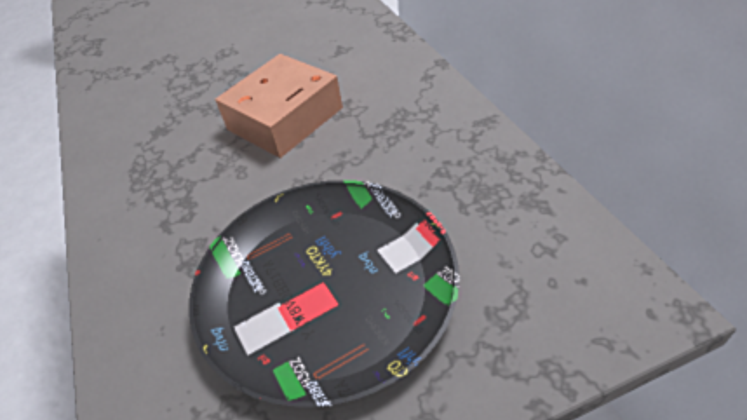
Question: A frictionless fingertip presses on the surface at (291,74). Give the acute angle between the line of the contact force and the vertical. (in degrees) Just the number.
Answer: 0

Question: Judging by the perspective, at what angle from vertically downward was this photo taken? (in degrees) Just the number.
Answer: 43

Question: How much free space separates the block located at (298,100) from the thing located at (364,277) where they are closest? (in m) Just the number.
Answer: 0.080

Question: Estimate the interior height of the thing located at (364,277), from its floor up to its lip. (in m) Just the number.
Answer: 0.019

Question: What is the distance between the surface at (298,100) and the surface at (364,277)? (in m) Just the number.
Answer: 0.248

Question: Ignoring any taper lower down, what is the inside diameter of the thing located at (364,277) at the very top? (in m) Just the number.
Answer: 0.244

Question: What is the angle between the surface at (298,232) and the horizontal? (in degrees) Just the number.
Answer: 0

